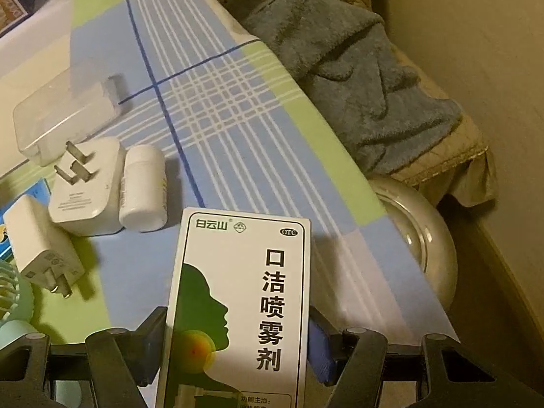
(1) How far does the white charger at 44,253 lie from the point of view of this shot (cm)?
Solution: 18.6 cm
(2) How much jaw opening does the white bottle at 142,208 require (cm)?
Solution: 2.7 cm
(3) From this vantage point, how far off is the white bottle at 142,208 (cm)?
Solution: 20.0 cm
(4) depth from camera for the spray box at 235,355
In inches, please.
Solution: 4.5 in
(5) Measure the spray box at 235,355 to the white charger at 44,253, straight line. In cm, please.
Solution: 13.3 cm
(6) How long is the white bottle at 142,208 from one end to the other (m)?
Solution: 0.053 m
